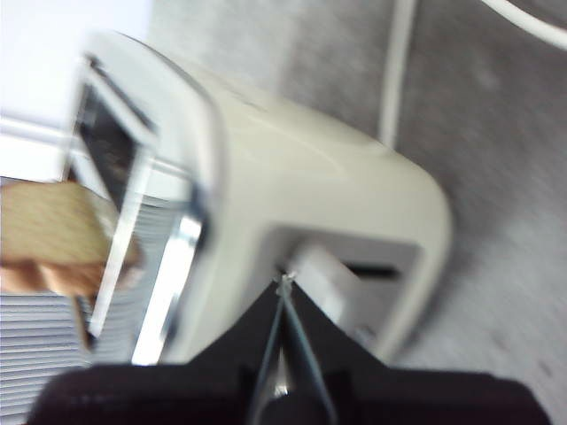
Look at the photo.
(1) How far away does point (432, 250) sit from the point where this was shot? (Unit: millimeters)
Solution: 215
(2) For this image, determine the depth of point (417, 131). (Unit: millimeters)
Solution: 276
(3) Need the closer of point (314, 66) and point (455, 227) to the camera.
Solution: point (455, 227)
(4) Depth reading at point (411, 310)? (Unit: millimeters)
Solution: 225
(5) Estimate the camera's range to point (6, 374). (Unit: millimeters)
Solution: 902
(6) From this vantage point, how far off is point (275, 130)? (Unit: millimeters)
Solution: 156
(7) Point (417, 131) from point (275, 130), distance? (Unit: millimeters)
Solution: 154
